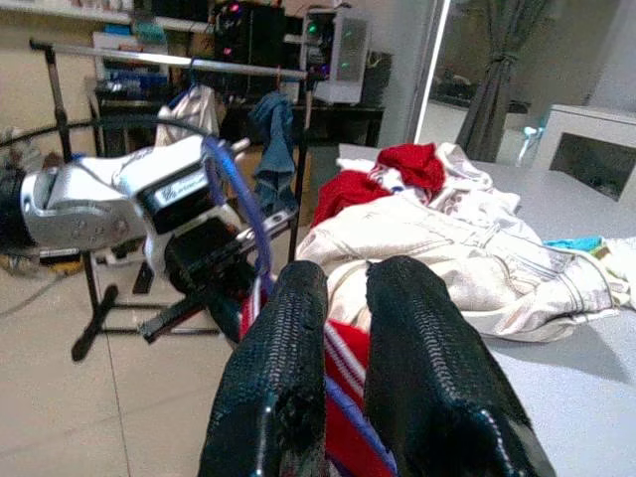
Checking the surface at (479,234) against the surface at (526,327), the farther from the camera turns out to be the surface at (479,234).
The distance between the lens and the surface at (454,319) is 71mm.
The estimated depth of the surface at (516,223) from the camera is 606mm.
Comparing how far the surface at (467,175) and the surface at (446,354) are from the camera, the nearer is the surface at (446,354).
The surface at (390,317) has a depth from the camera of 78mm.
